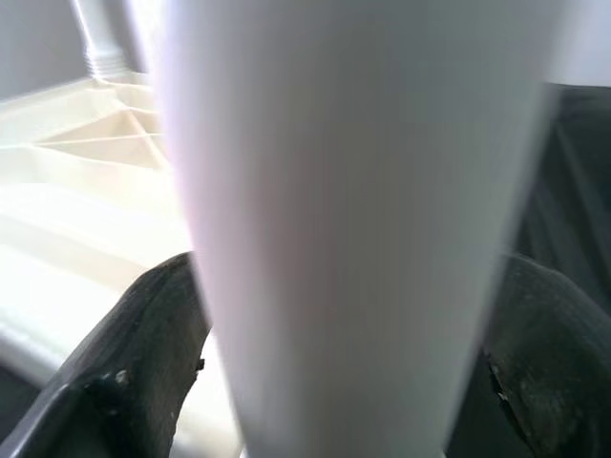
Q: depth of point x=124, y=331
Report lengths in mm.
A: 61 mm
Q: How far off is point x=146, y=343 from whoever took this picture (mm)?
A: 61 mm
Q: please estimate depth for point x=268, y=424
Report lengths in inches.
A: 2.6 in
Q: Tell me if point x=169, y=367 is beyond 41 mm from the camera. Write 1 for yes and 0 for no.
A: 1
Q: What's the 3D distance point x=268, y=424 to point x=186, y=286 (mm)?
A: 28 mm
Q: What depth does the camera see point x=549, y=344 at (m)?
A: 0.065 m
